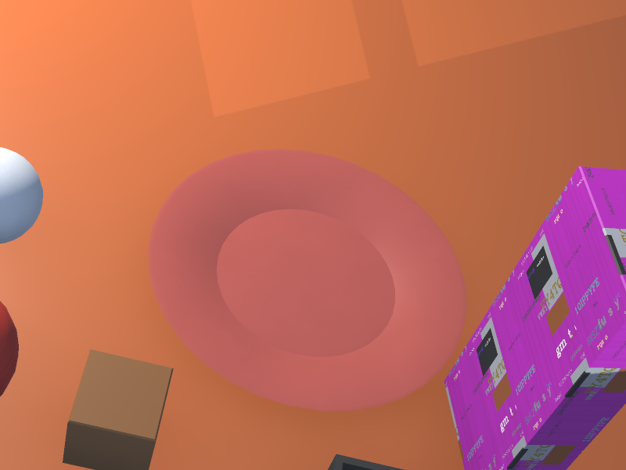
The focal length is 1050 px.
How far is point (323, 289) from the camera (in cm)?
65.4
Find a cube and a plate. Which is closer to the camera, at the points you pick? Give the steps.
Cube: at (116, 413), depth ≈ 52.0 cm
Plate: at (307, 280), depth ≈ 65.6 cm
Comparison: 52.0 < 65.6
Answer: cube
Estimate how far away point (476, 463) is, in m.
0.58
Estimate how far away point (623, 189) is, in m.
0.49
